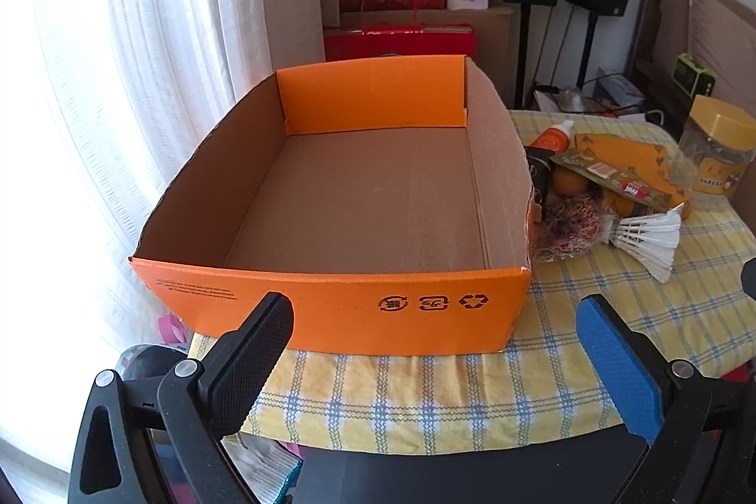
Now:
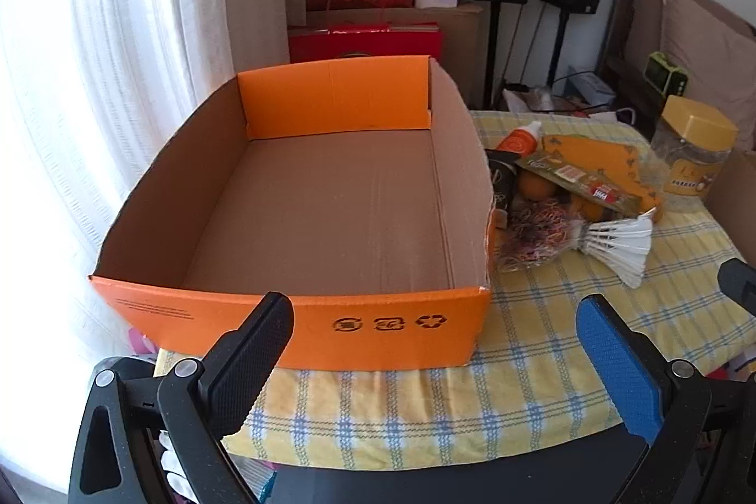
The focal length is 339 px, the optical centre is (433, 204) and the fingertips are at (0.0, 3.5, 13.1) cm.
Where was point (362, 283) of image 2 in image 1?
[403, 269]
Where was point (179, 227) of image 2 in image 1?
[220, 216]
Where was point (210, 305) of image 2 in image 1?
[255, 284]
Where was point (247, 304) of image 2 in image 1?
[290, 282]
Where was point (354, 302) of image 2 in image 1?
[402, 279]
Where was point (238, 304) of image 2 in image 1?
[285, 282]
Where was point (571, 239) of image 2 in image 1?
[603, 232]
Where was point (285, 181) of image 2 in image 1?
[325, 174]
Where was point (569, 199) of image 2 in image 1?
[601, 194]
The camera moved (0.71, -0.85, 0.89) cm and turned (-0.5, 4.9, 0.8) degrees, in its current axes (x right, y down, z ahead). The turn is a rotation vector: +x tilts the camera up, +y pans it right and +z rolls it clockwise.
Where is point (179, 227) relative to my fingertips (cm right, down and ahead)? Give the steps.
Match in image 1: (220, 216)
Lens distortion: too large to triangulate
Depth ≈ 22.1 cm
Right of the camera ≈ -20.8 cm
Down from the camera ≈ 1.9 cm
Offset = (right, down, depth) - fingertips = (-20.8, 1.9, 22.1) - (0.0, 3.5, 13.1) = (-20.8, -1.6, 9.0) cm
If I closed now, would that point be between the fingertips? no
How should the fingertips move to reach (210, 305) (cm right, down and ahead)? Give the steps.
Match in image 1: (255, 284)
Lens distortion: too large to triangulate
Depth ≈ 13.1 cm
Right of the camera ≈ -10.7 cm
Down from the camera ≈ 4.8 cm
Offset = (right, down, depth) - fingertips = (-10.7, 4.8, 13.1) - (0.0, 3.5, 13.1) = (-10.7, 1.3, 0.0) cm
If I closed now, would that point be between the fingertips? no
